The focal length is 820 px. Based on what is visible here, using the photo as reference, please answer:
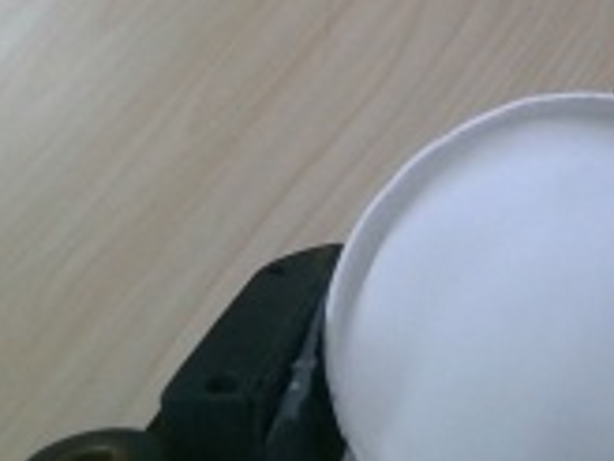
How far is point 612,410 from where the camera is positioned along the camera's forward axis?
0.07 m

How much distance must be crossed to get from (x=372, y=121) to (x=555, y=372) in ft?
0.88

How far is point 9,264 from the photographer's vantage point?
33.5 centimetres

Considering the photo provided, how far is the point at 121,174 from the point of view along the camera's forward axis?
0.35 meters

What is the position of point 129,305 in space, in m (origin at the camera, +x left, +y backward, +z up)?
(0.063, -0.319, -0.028)

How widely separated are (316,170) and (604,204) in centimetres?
25.4

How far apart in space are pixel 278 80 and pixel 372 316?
0.28 metres

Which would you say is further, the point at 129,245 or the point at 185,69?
the point at 185,69

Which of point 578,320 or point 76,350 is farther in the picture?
point 76,350

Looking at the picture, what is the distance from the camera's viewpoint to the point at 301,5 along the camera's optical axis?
0.37 metres

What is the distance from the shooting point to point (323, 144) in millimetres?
338

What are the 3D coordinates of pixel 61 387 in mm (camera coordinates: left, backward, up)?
(83, -309, -55)

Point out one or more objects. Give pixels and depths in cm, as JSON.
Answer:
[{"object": "top cup", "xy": [585, 365], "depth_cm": 7.7}]

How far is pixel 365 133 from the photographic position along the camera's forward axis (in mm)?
337

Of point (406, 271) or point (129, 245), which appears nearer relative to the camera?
point (406, 271)

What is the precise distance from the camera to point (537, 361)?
0.256 feet

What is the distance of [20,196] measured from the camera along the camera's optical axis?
1.142ft
